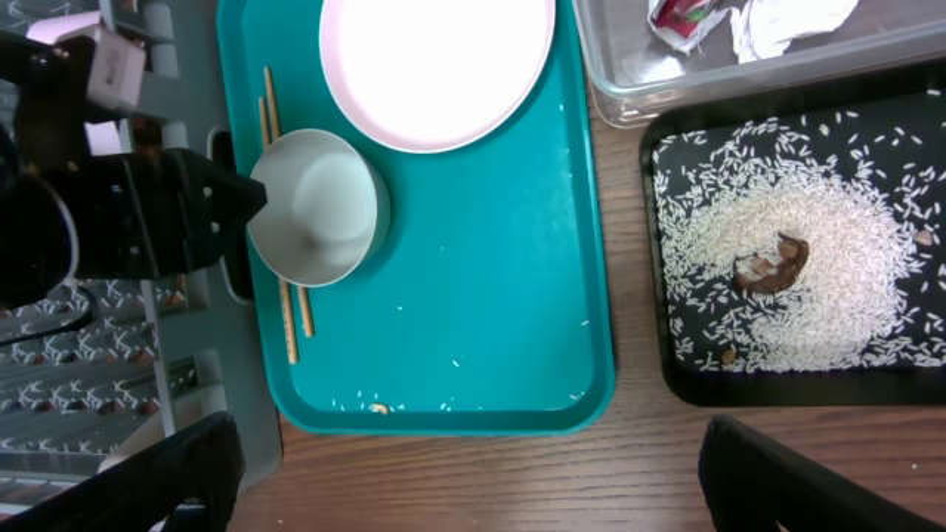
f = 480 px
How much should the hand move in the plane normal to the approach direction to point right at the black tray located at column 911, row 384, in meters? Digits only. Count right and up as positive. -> (0.270, -0.117)
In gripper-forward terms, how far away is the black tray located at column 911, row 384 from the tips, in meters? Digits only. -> 0.164
